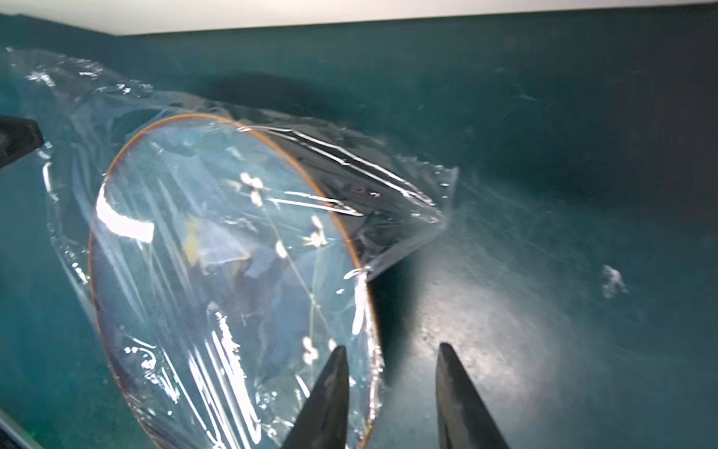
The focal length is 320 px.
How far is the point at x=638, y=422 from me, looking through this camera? About 13.9 cm
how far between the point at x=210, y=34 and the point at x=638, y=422 About 29.3 cm
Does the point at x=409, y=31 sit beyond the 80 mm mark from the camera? Yep
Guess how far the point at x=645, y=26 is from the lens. About 11.0 cm
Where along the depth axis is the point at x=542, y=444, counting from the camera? About 15.9 cm
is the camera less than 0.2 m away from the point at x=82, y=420 Nope
